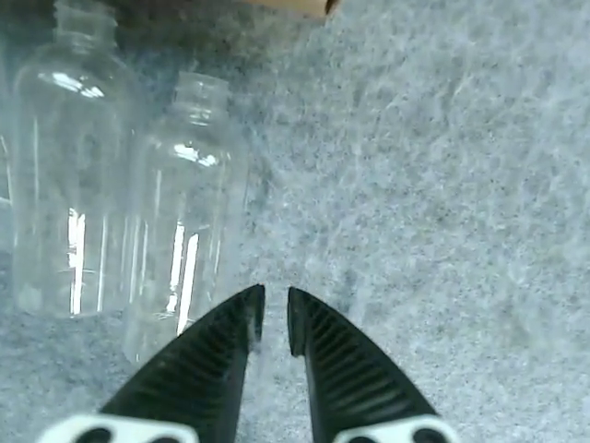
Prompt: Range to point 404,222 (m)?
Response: about 0.180 metres

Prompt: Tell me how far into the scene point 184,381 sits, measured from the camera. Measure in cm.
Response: about 8.8 centimetres

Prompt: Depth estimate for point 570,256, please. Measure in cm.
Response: about 18.5 centimetres

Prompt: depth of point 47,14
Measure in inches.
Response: about 6.1 inches

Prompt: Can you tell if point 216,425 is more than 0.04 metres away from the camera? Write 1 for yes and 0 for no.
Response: 1

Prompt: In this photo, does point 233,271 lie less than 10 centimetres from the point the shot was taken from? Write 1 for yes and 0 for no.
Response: 0

